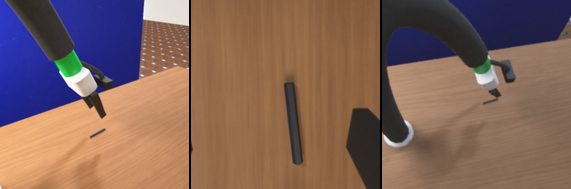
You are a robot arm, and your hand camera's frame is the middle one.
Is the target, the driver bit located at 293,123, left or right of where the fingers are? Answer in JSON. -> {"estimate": "right"}
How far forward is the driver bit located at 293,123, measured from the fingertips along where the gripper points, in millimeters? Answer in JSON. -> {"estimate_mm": 50}
